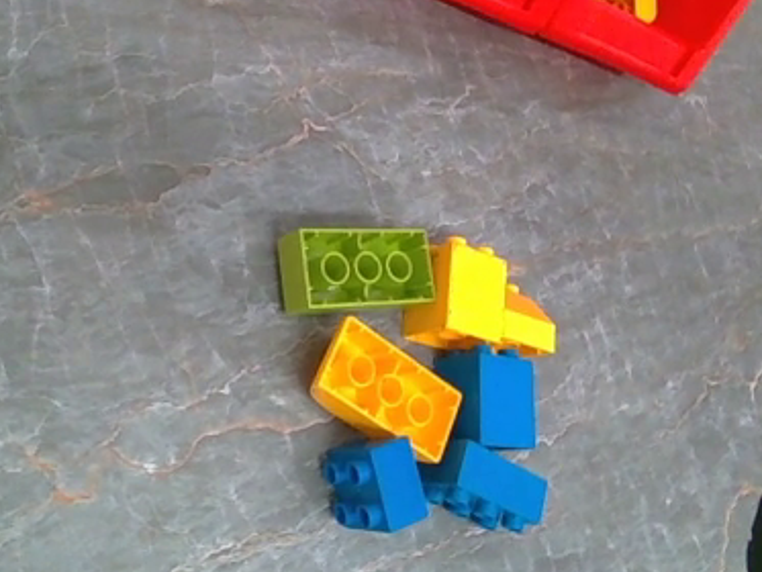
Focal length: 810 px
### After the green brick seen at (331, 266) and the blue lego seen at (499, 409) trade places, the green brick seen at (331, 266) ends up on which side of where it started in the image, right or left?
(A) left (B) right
B

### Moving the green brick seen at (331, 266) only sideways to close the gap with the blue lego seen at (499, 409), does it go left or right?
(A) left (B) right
B

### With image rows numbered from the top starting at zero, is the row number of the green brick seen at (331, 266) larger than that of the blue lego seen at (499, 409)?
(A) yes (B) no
B

